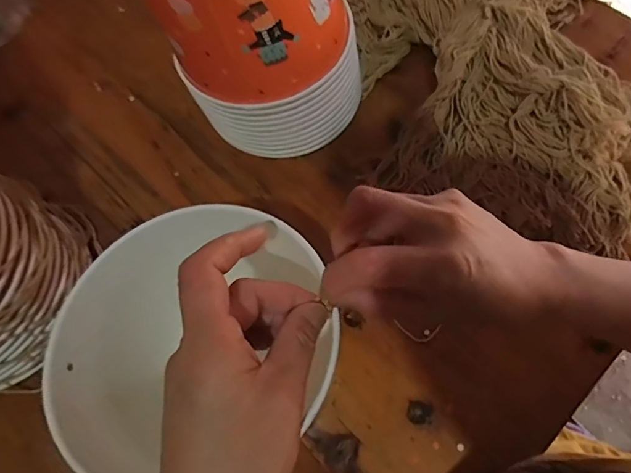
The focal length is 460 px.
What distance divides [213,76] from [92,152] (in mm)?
196

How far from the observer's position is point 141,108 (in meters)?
0.52

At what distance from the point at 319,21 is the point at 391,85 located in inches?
5.72

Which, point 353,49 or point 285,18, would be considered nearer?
point 285,18

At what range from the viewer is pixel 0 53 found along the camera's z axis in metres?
0.58

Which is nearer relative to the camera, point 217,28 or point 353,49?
point 217,28

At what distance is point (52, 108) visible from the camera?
1.754ft

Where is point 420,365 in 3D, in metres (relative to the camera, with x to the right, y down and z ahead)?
(0.089, 0.105, 0.372)

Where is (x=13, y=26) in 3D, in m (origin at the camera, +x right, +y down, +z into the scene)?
(-0.349, -0.251, 0.590)

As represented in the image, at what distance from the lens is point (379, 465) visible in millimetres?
353

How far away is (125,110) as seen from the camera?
52.1cm

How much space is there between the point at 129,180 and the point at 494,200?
1.171 ft

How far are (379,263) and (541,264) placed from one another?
105 mm

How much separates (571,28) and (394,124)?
239 millimetres

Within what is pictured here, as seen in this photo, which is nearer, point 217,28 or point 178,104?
point 217,28

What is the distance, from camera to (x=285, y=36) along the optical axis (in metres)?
0.34

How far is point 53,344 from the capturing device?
0.29 m

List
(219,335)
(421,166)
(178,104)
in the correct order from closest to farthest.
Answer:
(219,335) < (421,166) < (178,104)

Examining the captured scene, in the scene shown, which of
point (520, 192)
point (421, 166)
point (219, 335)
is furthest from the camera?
point (421, 166)

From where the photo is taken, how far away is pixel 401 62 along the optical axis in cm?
49.1

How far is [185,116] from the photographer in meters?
0.51

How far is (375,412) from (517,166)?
0.24 metres

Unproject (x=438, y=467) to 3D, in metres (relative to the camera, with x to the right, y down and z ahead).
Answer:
(0.096, 0.175, 0.346)
